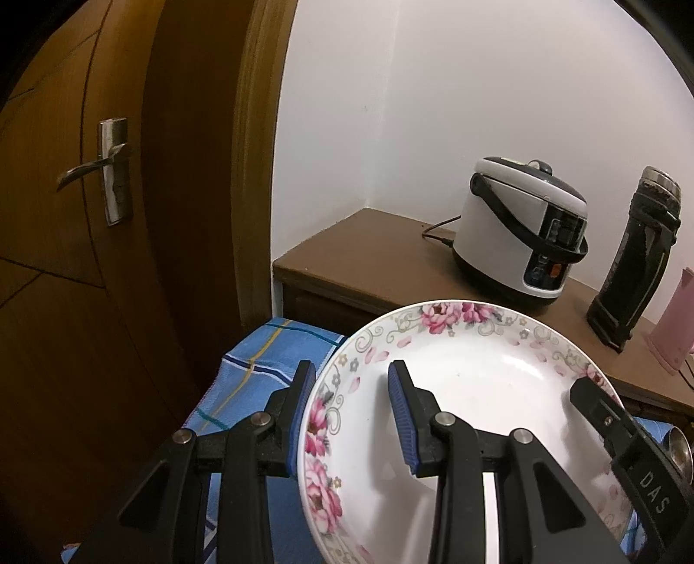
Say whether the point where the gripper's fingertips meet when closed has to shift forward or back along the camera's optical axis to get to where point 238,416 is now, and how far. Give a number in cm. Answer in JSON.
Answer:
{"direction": "forward", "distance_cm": 7.6}

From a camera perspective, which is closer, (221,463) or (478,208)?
(221,463)

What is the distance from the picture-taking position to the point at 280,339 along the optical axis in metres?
0.305

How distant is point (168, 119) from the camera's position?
21.5 centimetres

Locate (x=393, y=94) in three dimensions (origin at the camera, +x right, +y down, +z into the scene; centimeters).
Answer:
(10.8, -49.6, 50.5)

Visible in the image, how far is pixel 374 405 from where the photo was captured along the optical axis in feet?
0.378

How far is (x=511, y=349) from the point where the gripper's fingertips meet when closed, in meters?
0.105

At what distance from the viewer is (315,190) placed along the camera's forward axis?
1.312ft

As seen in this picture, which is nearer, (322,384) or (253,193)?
(322,384)

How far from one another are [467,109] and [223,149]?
0.558m

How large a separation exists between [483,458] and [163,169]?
0.406 m

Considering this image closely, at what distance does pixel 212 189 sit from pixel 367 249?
0.269m

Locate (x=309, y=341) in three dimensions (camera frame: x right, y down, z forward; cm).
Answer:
(-4.5, 5.0, 30.2)

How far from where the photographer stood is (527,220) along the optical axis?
271 mm

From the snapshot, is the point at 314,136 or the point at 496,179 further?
the point at 314,136

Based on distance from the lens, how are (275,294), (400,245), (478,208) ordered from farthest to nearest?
(400,245)
(275,294)
(478,208)

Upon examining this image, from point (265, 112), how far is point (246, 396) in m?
0.287

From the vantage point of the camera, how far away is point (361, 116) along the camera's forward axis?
44.2 cm

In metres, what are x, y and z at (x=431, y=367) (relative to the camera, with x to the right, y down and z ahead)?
(0.045, 0.038, 0.139)

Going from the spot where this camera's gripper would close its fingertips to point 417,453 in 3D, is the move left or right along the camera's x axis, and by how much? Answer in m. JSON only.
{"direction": "right", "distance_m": 0.020}

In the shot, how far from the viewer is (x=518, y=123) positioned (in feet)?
1.407

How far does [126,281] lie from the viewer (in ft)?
1.019

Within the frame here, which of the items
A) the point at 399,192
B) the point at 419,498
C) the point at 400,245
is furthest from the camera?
the point at 399,192

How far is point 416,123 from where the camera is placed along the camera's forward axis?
1.733ft

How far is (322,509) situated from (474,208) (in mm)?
385

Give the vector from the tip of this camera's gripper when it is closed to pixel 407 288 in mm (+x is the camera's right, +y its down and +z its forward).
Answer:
(78, -48, 221)

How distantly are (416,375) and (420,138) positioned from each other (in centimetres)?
60.7
